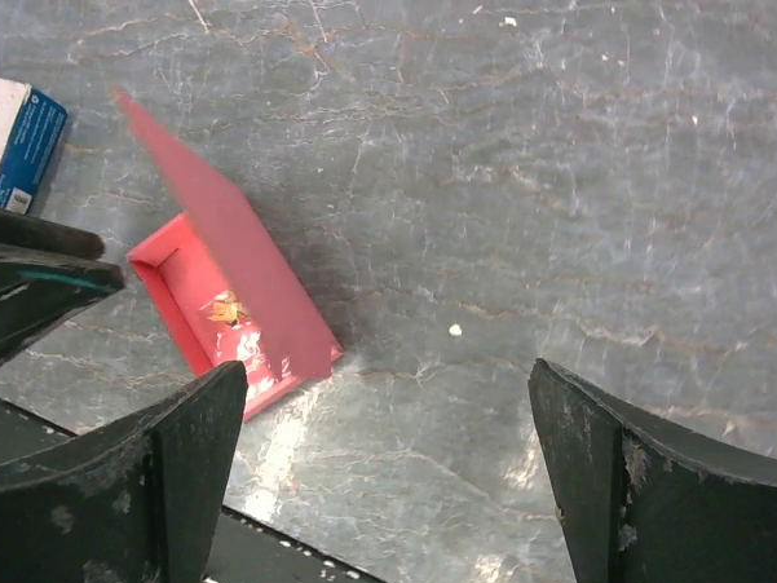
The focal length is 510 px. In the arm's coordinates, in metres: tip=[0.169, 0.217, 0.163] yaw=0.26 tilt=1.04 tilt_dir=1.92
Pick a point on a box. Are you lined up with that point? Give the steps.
Box: at (23, 122)
Spot straight below the gripper: (428, 379)
Offset right in the picture: about -0.263 m
Offset up in the picture: about 0.173 m
Picture right, in the arm's axes = (cos(yaw), sin(yaw)) = (cos(0.26), sin(0.26)) = (0.966, 0.257)
Picture up, in the arm's axes = (-sin(yaw), cos(yaw)) = (-0.257, 0.966)
Move = offset right * picture right + offset up * picture up = -0.263 * (0.966, 0.257) + 0.173 * (-0.257, 0.966) = (-0.299, 0.100) m
New position = tip + move = (0.169, 0.217) + (-0.299, 0.100) = (-0.130, 0.317) m
Distance to move = sqrt((-0.299)^2 + 0.100^2) = 0.315 m
Lined up (within 0.02 m)? 0.315 >= 0.02, so no
